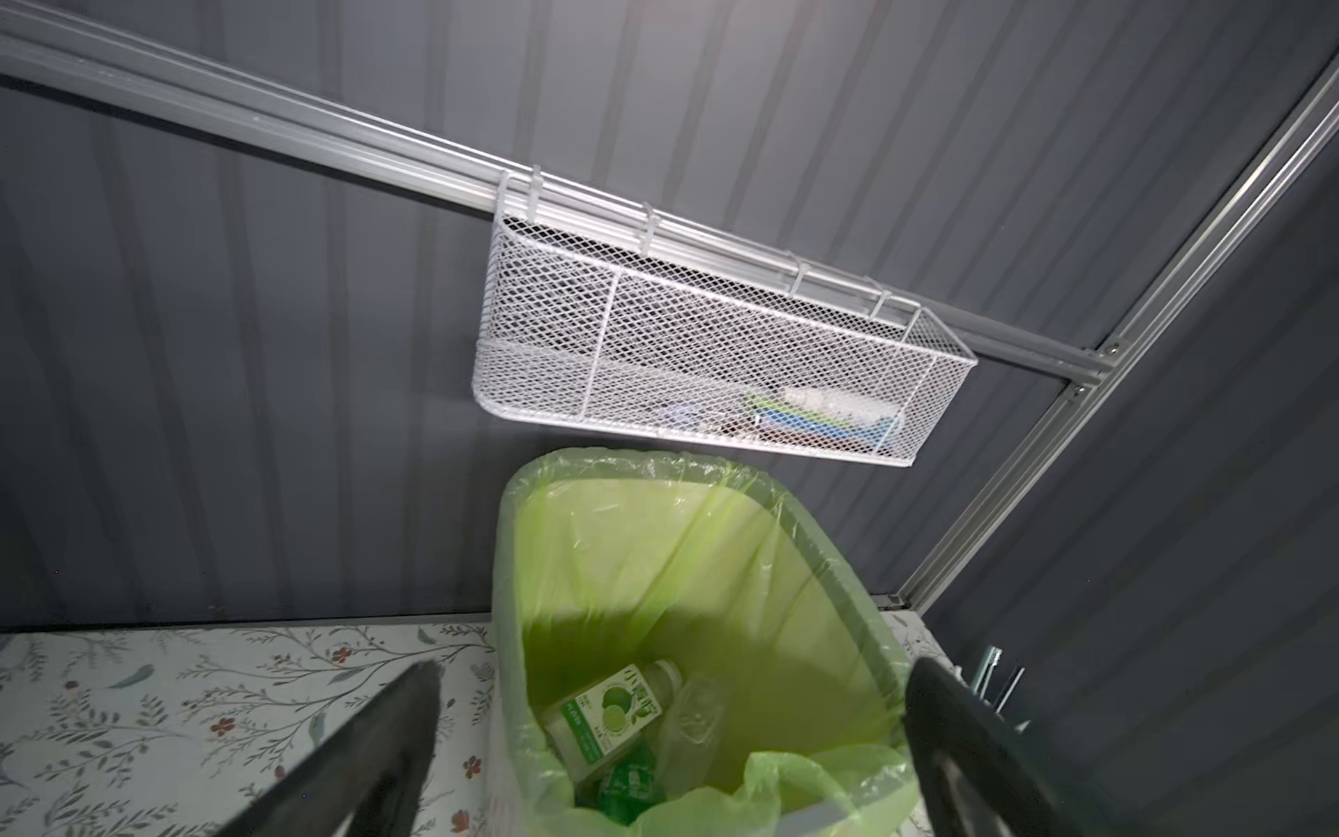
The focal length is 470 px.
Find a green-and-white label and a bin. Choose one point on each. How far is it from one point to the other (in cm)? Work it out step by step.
Green-and-white label: at (616, 707), depth ~ 41.9 cm
Bin: at (662, 553), depth ~ 44.3 cm
Gap in the image plane ~ 12.9 cm
Depth gap = 44.3 - 41.9 = 2.4 cm
Total distance = sqrt(gap in the image plane**2 + depth gap**2) = sqrt(12.9**2 + 2.4**2) = 13.1 cm
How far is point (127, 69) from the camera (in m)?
0.25
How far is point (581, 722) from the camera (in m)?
0.40
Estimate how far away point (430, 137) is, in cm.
31.0
